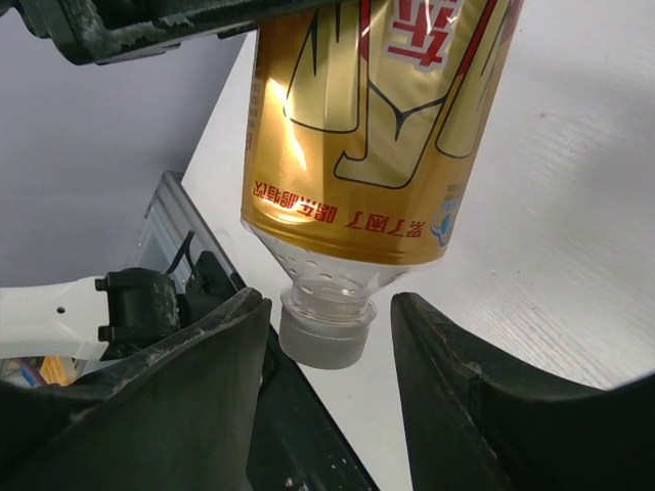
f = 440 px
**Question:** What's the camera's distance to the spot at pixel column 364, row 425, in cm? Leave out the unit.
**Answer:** 37.4

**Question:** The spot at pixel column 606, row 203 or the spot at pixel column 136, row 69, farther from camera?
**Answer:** spot at pixel column 136, row 69

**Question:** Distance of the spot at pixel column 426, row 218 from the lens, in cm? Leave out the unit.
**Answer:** 11.0

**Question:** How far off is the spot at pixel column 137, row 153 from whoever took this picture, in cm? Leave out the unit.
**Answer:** 64.8

